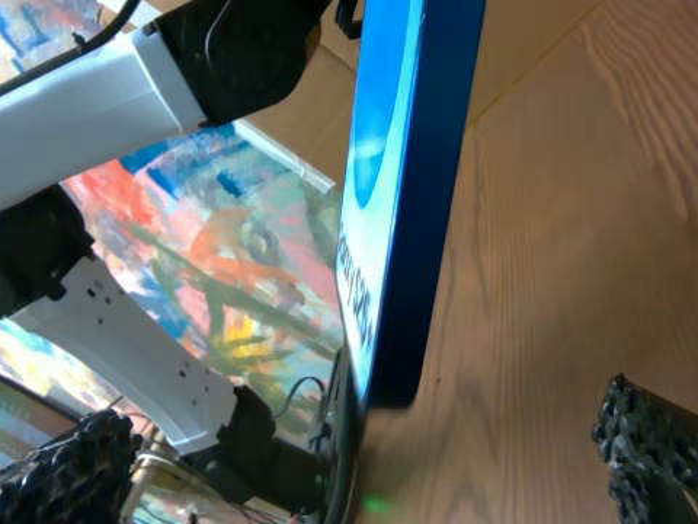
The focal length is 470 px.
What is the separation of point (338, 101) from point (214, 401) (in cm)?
57.1

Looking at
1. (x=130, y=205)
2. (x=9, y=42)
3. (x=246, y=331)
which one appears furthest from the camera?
(x=246, y=331)

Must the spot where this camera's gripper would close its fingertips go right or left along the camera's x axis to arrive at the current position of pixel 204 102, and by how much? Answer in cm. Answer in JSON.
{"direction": "left", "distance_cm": 7.4}

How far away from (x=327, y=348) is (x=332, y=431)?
77.0cm

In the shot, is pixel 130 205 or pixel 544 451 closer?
pixel 544 451

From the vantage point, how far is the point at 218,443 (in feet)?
1.42

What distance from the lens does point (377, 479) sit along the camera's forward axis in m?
0.47

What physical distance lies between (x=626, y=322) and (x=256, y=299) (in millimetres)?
1003

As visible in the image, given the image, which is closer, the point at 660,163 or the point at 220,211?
the point at 660,163

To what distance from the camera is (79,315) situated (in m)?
0.35

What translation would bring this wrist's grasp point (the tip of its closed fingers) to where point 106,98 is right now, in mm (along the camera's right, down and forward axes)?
(-126, -120, 148)

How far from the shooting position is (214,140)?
3.084 ft

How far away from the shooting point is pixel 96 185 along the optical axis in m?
1.07

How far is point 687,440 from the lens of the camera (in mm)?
70

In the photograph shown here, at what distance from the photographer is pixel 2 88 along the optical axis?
26.0 cm

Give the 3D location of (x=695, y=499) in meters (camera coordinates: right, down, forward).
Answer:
(0.047, 0.032, 0.064)

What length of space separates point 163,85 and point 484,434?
1.128 ft

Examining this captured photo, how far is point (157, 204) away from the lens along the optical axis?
1.08 m

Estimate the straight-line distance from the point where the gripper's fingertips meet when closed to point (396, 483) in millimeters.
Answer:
396

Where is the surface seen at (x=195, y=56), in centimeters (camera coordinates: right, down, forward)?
(-7.4, -9.9, 22.3)

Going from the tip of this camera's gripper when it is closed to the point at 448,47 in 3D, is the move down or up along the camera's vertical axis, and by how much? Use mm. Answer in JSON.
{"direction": "up", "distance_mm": 59}

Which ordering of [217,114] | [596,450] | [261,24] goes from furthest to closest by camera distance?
[217,114] → [261,24] → [596,450]

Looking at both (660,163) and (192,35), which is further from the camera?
(660,163)

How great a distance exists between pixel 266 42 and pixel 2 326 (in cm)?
172.3

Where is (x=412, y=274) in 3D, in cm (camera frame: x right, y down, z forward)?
(0.8, 0.2, 6.2)

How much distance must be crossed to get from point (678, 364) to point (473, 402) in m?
0.17

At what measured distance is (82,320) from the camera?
352mm
